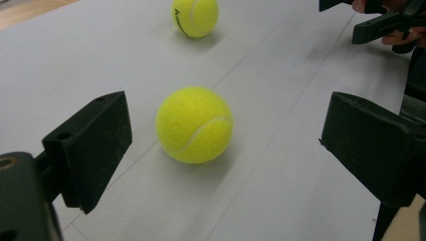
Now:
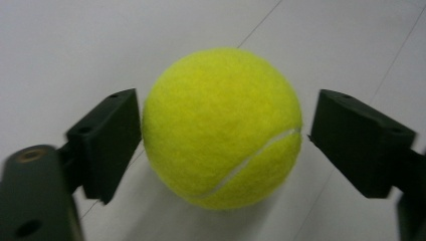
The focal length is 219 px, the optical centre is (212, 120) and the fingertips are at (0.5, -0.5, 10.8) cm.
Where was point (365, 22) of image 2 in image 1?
[282, 79]
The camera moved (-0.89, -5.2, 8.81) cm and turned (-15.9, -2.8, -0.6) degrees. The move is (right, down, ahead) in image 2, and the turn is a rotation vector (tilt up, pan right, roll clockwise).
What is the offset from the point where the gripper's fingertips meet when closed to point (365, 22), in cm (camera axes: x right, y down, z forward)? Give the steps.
In image 1: (282, 79)
Lens distortion: small
Without the rotation = (282, 79) rotated by (15.9, 2.8, 0.6) degrees = (303, 10)
Shift in x = 303 - 365 = -62 px
Pixels from centre = 303 - 212 = 91 px
Depth = (focal length * move right - pixels from centre * move ahead) / shift = (219 * (-0.89) - 91 * 8.81) / (-62) = (-194.91 - 801.71) / (-62) = -996.62 / (-62) = 16.1 cm
Right of the camera: about 11.4 cm
Down from the camera: about -7.3 cm
Offset = (right, down, depth) - fingertips = (11.4, -7.3, 16.1) - (0.5, -0.5, 10.8) = (10.9, -6.8, 5.3) cm
Between the fingers? no
